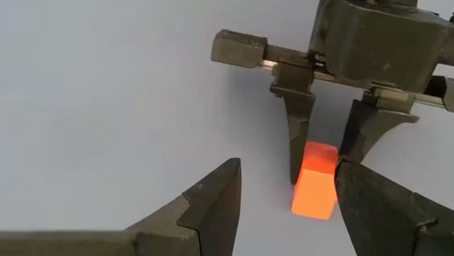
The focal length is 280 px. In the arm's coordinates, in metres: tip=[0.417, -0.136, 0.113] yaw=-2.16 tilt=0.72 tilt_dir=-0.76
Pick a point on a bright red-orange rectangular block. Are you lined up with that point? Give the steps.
Bright red-orange rectangular block: pixel (315, 198)
Where the gripper would land if lowered vertically: (254, 198)
Gap right in the image ≈ 0.042 m
Gap up in the image ≈ -0.002 m
Image right, in the arm's axes = (cos(yaw), sin(yaw)) = (cos(-2.16), sin(-2.16)) = (-0.556, -0.831)
Image up, in the arm's axes = (-sin(yaw), cos(yaw)) = (0.831, -0.556)
Move = gap right * image right + gap up * image up = 0.042 * (-0.556, -0.831) + (-0.002) * (0.831, -0.556) = (-0.025, -0.034) m
New position = tip + move = (0.417, -0.136) + (-0.025, -0.034) = (0.392, -0.170) m
Length of the move = sqrt((-0.025)^2 + (-0.034)^2) = 0.042 m
Lined up (within 0.02 m)? 0.042 >= 0.02, so no
